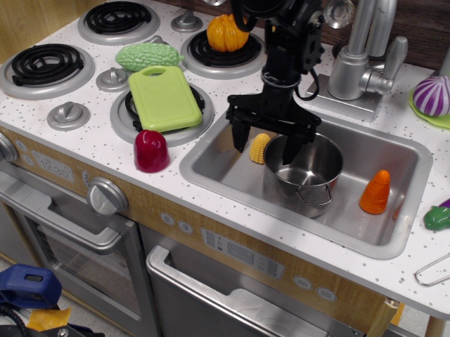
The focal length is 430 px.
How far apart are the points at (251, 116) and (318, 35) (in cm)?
12.2
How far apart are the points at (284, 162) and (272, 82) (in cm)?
11.2
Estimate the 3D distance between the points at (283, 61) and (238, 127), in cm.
10.0
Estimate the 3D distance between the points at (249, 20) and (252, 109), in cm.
14.8
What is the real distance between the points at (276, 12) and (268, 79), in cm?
11.0
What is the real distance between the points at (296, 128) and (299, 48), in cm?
9.9
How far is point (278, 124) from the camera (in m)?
0.473
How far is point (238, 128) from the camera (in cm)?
47.8
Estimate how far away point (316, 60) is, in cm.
42.1
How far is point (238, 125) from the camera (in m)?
0.474
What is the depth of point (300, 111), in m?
0.463
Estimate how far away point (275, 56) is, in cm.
40.6
